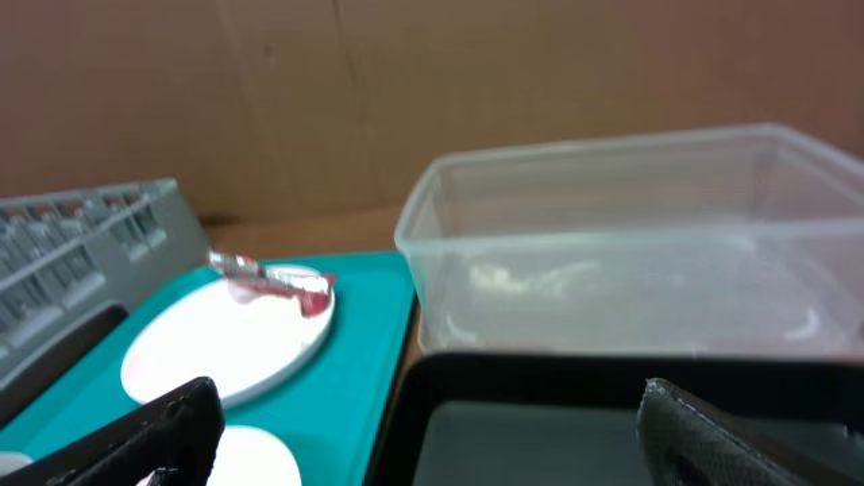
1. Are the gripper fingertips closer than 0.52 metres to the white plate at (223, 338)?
Yes.
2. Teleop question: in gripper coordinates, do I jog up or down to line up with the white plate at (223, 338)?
Down.
